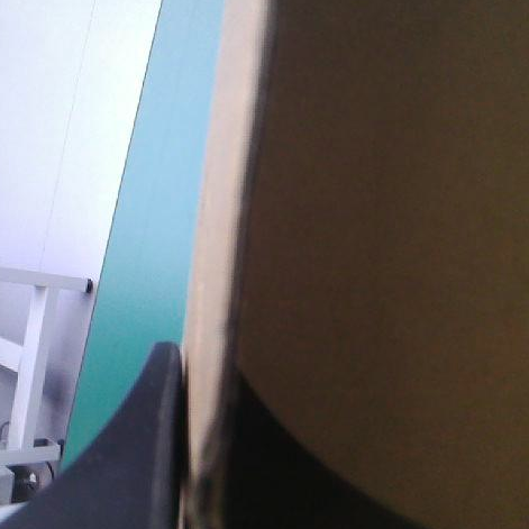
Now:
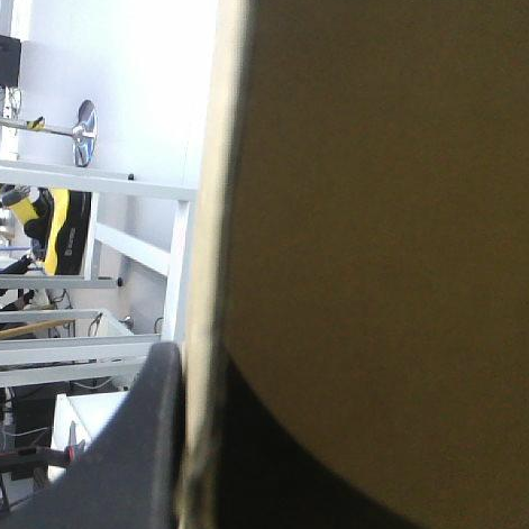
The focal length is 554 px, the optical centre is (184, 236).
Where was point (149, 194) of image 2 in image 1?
[4, 278]
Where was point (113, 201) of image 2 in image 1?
out of view
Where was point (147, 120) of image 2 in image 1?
[4, 205]
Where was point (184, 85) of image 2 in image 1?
[47, 172]
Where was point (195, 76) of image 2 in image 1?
[59, 164]
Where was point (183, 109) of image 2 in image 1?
[44, 195]
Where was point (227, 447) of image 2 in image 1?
on the gripper
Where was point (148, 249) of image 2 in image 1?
out of view
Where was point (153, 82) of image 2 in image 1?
[13, 167]
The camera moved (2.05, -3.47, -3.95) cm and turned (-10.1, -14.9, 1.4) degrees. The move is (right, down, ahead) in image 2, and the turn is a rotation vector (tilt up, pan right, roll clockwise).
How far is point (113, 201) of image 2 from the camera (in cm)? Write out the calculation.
Match in image 1: out of view, so can't triangulate
Estimated depth ≈ 311.6 cm
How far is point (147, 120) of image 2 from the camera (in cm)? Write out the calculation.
Match in image 1: (4, 205)
Lens distortion: small
Corrected for the turn = (4, 205) rotated by (10.1, 14.9, -1.4) degrees = (150, 111)
Disparity in y = 111 − 120 = -9 px, too small to triangulate
Estimated depth ≈ 279.6 cm
